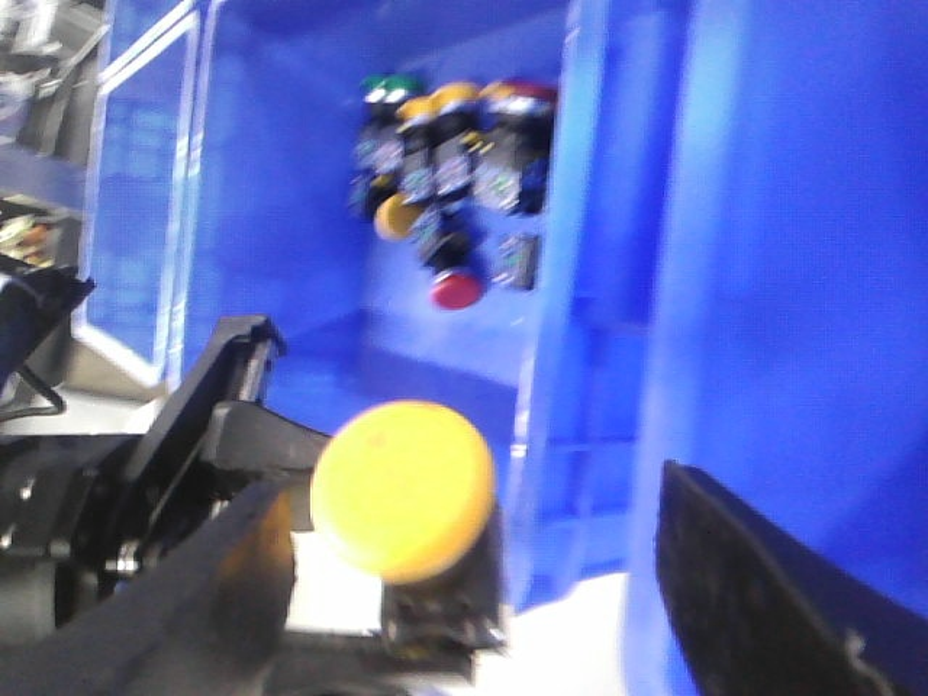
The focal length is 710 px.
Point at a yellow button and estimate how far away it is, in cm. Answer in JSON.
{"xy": [400, 496], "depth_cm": 14.3}
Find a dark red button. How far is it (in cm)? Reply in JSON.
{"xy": [456, 289], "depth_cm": 50.3}
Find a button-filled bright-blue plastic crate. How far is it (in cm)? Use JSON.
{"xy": [543, 366], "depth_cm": 24.2}
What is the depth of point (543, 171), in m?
0.433
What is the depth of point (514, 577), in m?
0.239
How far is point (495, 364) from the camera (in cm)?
49.8
